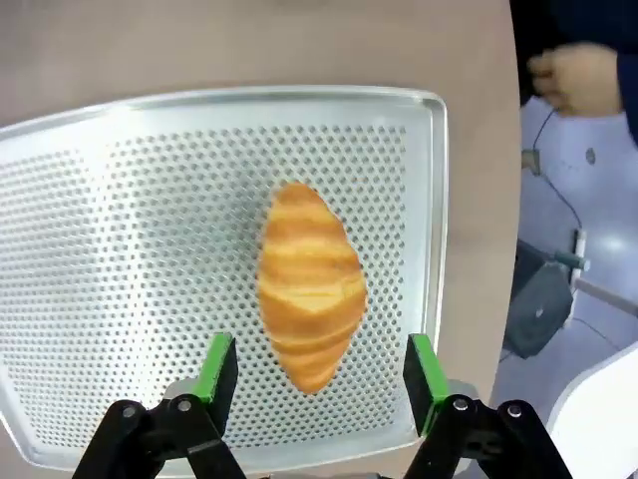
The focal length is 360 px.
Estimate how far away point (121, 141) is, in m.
0.205
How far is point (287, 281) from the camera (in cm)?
20.5
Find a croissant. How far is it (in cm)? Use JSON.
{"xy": [311, 283], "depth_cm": 20.4}
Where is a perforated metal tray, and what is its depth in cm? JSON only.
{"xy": [134, 200], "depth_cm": 21.6}
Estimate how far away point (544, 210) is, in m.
1.335
